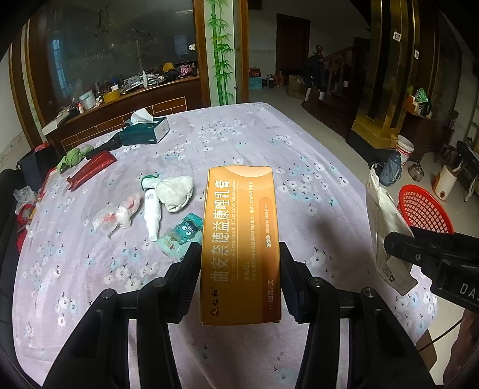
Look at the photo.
### Give me the depth of the flowered purple tablecloth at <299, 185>. Tell me briefly.
I'd say 13.4 inches.

### Which sits closer to the camera, the white spray bottle or the orange medicine box at <241, 239>, in this frame? Tell me briefly.
The orange medicine box sits closer.

### How wide does the hand have to open to take the orange medicine box at <241, 239>? Tell me briefly.
I'd estimate 1.8 inches.

### how far away is the pale pack from the camera in this shot
Tell me briefly.
Approximately 4.7 inches.

### From the camera, how far is the teal cartoon sachet? Tell me briefly.
I'd say 9.9 inches.

### Of the crumpled white cloth and the green tissue box at <145, 131>, which is a longer way from the camera? Tell me briefly.
The green tissue box is farther.

